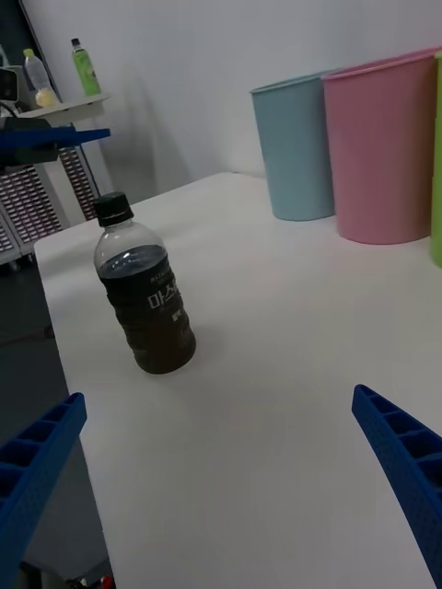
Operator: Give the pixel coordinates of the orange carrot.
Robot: This image doesn't seem to have an orange carrot in it.
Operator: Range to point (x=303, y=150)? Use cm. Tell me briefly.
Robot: 57.9 cm, roughly.
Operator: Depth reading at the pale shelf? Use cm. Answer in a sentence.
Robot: I'd say 131.7 cm.
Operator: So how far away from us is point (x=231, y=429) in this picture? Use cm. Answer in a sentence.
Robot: Point (x=231, y=429) sits about 30.0 cm away.
